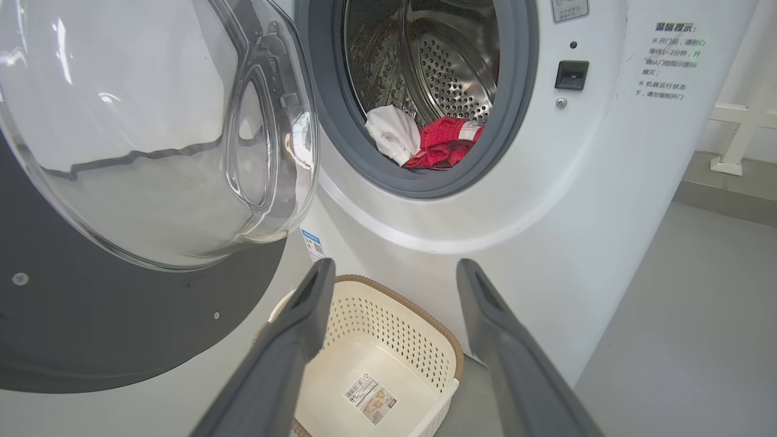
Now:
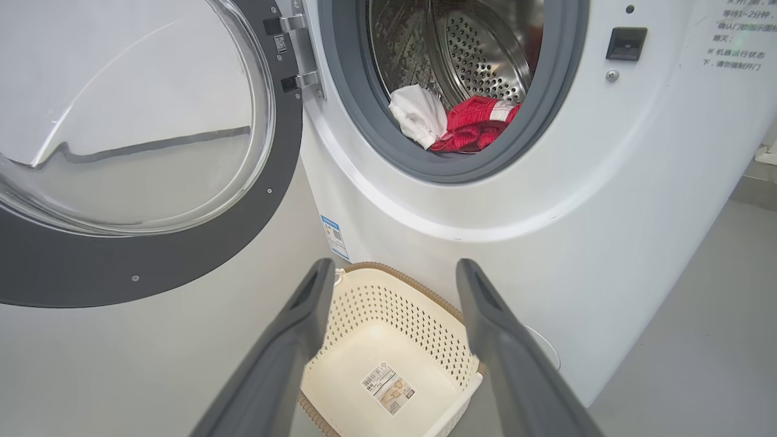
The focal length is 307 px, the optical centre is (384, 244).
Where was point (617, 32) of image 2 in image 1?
[563, 64]
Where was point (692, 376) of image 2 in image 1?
[658, 374]
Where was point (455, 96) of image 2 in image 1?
[429, 113]
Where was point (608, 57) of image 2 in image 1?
[557, 86]
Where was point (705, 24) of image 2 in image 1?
[635, 60]
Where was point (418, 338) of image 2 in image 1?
[399, 348]
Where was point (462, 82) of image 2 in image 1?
[436, 100]
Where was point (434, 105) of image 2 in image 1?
[408, 125]
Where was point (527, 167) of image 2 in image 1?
[492, 183]
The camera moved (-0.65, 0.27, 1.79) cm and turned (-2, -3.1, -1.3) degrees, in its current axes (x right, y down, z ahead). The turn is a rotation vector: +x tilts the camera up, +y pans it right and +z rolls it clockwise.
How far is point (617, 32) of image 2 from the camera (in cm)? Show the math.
Same point in image 1: (563, 64)
Lens distortion: too large to triangulate
Estimated depth ≈ 21.4 cm
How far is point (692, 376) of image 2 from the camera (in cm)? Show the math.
Same point in image 1: (658, 374)
Lens distortion: too large to triangulate
Estimated depth ≈ 46.6 cm
